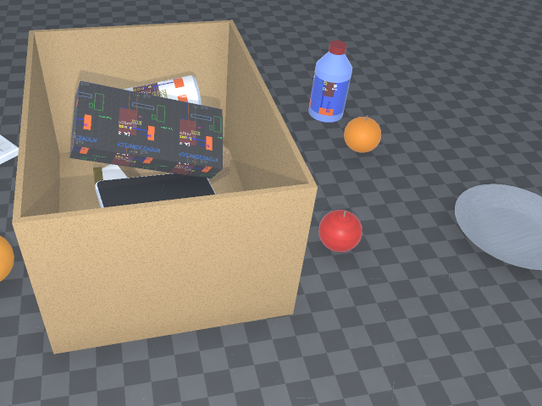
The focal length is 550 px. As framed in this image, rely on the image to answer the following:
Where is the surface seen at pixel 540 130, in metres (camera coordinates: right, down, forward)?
(0.522, -0.140, 1.105)

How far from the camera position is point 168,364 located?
655 mm

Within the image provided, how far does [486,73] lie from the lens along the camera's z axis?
1262mm

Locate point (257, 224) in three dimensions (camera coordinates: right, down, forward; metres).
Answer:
(-0.015, 0.023, 0.592)

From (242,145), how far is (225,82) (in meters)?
0.129

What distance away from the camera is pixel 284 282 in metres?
0.676

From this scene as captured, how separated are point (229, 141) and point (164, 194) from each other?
0.281 m

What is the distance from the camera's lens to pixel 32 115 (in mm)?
664

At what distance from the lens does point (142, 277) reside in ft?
1.970

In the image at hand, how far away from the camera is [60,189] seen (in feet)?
2.811

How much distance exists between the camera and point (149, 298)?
2.056 ft

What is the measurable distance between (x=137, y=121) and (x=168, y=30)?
0.214m

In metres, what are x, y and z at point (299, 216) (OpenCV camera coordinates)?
(0.030, 0.014, 0.601)

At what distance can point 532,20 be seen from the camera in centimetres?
149.8

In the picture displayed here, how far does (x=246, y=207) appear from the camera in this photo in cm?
57.1

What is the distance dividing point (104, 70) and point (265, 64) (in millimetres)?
450

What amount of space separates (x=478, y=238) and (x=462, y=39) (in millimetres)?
717
